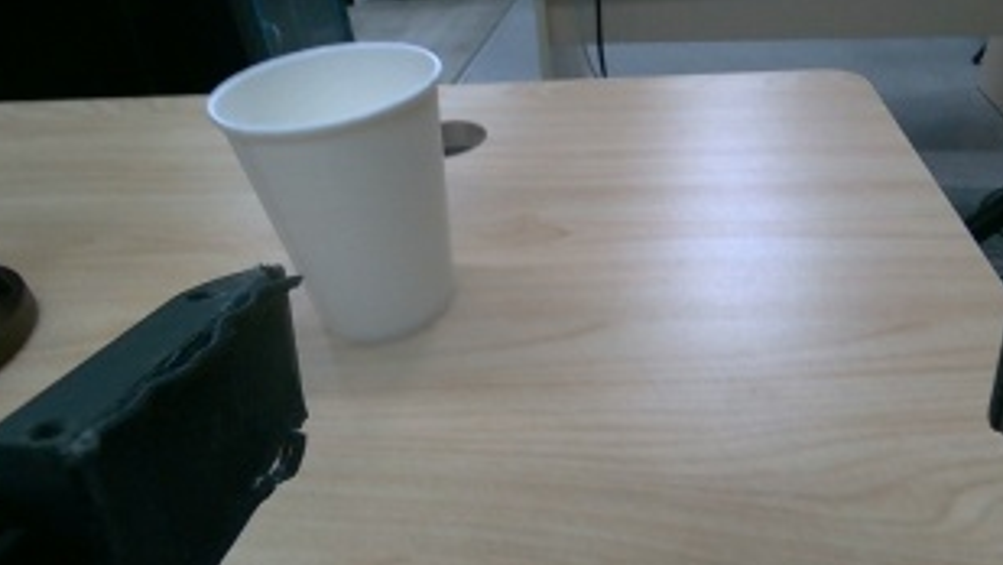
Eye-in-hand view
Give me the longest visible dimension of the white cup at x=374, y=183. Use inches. About 4.1 inches.
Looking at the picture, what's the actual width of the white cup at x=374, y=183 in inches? About 2.3 inches.
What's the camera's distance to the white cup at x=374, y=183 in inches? About 8.7 inches.
